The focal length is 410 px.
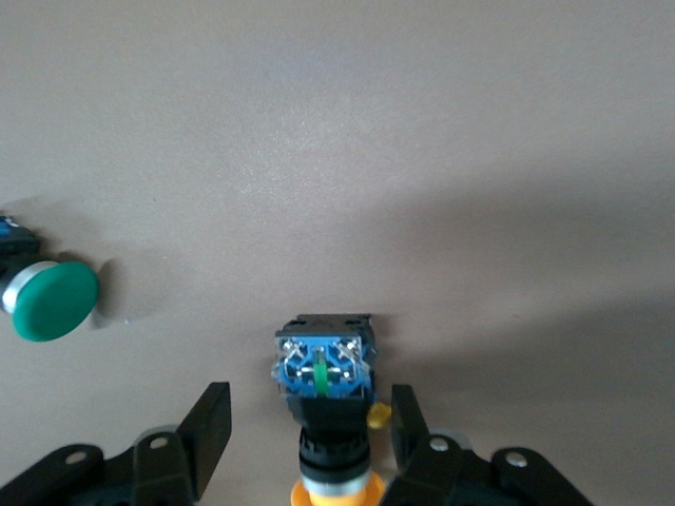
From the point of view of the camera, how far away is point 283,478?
197 millimetres

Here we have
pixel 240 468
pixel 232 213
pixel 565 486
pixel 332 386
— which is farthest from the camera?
pixel 240 468

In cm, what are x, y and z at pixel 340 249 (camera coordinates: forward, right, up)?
(17.3, 0.0, 0.2)

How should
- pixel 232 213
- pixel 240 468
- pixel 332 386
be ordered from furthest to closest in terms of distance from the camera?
pixel 240 468, pixel 232 213, pixel 332 386

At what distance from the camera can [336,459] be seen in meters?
0.151

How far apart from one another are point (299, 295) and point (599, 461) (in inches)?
5.50

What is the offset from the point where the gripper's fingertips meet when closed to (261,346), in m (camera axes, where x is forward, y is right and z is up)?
(0.024, -0.026, 0.017)

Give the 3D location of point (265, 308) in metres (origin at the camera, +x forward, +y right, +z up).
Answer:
(0.185, -0.034, -0.024)

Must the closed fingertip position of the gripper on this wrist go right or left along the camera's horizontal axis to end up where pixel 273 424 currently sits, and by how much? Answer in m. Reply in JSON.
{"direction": "left", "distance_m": 0.021}

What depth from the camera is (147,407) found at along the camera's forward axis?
20.8 centimetres

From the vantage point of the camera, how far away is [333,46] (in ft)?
0.526

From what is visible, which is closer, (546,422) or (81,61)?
(546,422)

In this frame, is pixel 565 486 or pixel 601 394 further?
pixel 601 394

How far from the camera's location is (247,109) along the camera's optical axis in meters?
0.172

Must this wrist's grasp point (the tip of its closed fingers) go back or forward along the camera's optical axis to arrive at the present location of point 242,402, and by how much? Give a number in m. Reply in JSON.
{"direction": "forward", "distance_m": 0.031}

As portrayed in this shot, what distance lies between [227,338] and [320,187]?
84 mm

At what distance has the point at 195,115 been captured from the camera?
17.7 centimetres

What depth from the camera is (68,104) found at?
19.1 cm

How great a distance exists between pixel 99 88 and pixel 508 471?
8.58 inches

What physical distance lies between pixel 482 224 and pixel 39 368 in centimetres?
23.8

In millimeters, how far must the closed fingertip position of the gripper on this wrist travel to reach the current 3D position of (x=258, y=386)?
39

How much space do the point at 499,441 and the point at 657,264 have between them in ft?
0.303

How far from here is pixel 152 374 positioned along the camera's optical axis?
8.03 inches

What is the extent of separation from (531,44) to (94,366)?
0.247 metres

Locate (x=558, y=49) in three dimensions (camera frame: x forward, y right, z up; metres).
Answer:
(0.143, 0.077, 0.073)

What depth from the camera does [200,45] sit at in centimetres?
17.2

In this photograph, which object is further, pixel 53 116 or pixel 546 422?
pixel 53 116
